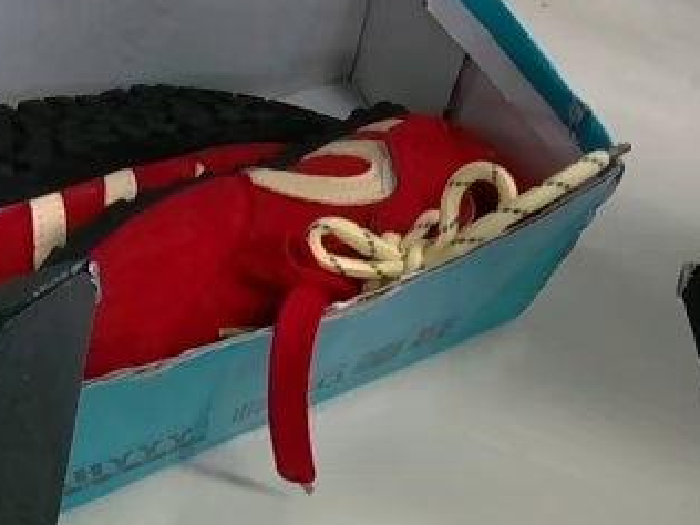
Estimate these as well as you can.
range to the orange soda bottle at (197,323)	no orange soda bottle in view
depth at pixel (448,32)	10.0 inches
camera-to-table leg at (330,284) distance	no table leg in view
